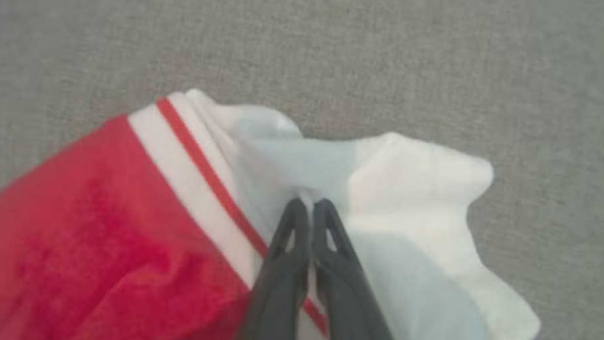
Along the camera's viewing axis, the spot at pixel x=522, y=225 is 129 mm out.
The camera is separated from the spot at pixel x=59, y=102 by 131 mm.
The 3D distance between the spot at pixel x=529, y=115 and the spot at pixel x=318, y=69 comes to 91 mm.
